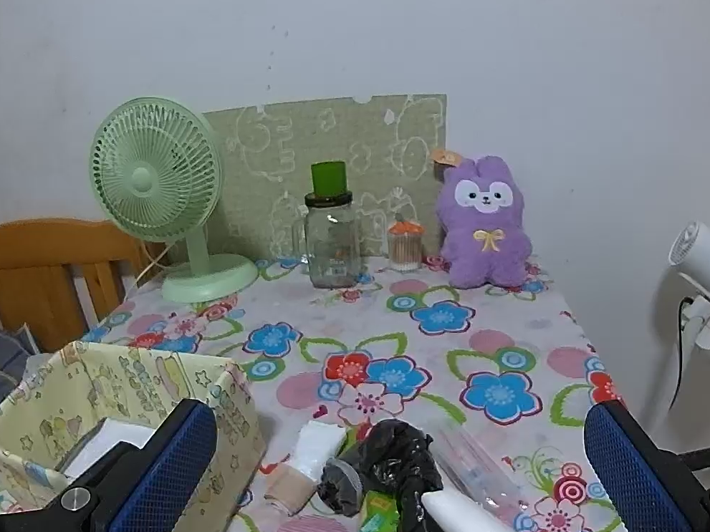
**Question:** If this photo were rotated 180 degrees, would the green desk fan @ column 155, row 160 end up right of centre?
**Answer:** yes

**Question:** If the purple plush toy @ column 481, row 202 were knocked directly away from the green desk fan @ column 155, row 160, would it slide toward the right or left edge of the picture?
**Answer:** right

